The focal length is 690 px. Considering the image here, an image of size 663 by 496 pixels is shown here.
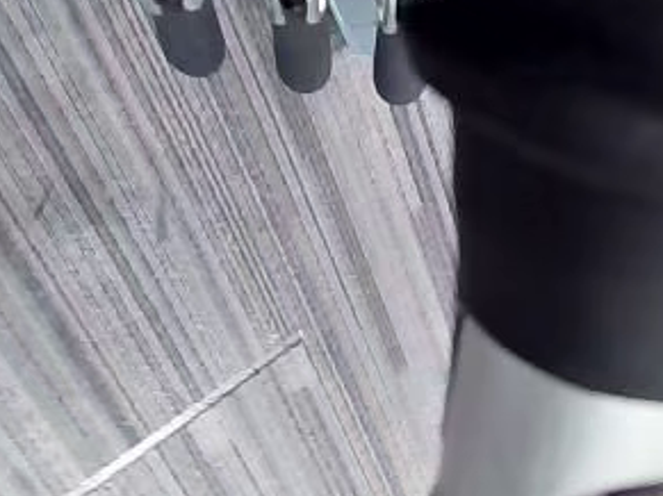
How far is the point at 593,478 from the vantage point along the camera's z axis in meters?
0.063

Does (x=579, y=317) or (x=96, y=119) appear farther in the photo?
(x=96, y=119)

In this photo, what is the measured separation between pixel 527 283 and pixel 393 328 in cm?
78.5

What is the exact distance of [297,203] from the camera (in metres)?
0.725

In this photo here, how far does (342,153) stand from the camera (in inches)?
29.15

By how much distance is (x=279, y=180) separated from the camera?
70.6cm

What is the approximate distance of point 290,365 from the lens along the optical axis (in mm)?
768

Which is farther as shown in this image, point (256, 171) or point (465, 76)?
point (256, 171)

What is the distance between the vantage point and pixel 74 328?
63.4 centimetres

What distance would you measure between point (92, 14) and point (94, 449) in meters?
0.390

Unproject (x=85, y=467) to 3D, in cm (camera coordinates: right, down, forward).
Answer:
(-22.4, 20.0, 66.9)

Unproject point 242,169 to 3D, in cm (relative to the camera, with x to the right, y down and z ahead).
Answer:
(-8.7, -7.8, 68.3)

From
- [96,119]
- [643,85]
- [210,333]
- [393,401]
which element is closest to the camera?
[643,85]

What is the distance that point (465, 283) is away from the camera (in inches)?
2.75

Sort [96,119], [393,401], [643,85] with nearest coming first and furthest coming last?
1. [643,85]
2. [96,119]
3. [393,401]

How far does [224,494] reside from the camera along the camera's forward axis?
29.86 inches

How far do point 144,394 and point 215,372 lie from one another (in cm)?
7.1

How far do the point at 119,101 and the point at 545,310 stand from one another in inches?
23.53

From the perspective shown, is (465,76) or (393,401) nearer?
(465,76)

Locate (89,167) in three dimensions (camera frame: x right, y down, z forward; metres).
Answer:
(-0.206, -0.070, 0.606)

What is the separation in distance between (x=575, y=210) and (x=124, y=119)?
60.3 cm

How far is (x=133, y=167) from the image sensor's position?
626mm

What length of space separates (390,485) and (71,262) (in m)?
0.500
